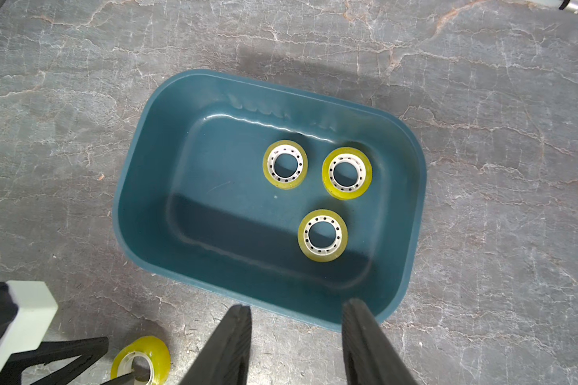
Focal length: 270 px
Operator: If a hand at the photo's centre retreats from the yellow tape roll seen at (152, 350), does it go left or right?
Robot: right
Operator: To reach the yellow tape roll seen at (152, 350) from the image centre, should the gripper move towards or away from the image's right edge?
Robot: away from
